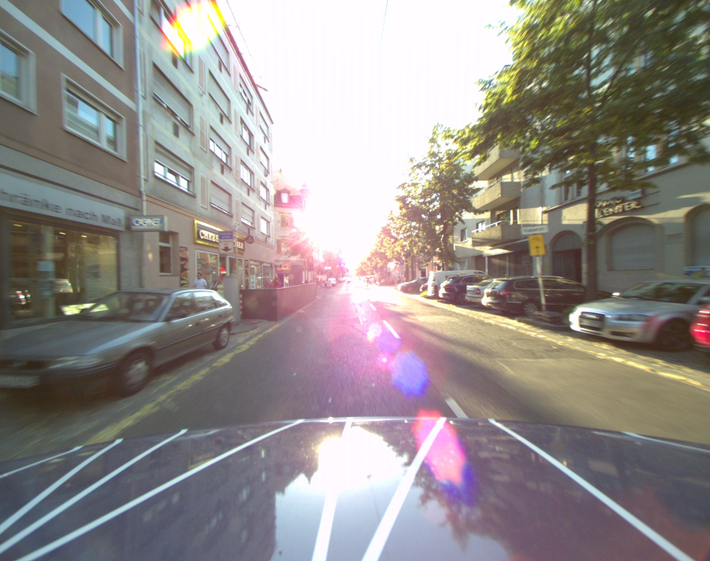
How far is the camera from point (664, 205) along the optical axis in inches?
427

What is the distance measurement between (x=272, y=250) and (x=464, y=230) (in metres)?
20.0

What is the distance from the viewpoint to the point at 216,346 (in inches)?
232

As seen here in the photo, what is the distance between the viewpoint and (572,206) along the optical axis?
15.2 m

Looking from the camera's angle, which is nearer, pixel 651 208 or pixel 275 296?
pixel 275 296

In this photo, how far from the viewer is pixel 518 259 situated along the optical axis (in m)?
20.0

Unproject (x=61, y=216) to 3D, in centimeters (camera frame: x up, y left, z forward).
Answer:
(151, 697, 642)

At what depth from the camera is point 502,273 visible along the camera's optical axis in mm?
21983

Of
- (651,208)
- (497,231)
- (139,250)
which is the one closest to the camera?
(139,250)

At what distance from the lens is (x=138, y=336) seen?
158 inches

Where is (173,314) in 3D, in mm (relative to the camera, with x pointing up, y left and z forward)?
(-760, 4053, 6076)

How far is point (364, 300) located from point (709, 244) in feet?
49.9

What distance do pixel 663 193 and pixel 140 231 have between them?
742 inches

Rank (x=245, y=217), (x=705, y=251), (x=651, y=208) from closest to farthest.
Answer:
(x=705, y=251) → (x=651, y=208) → (x=245, y=217)

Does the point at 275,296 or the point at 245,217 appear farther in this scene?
the point at 245,217

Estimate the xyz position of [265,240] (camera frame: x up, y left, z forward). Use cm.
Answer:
(341, 756, 2318)

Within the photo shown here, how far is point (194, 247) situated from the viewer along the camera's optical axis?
485 inches

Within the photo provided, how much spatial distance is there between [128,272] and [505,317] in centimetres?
1374

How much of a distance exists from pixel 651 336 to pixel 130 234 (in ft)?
43.6

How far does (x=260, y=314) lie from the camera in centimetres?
1020

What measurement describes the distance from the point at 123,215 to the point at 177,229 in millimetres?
2623

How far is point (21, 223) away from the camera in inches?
226

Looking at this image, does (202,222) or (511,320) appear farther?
(202,222)
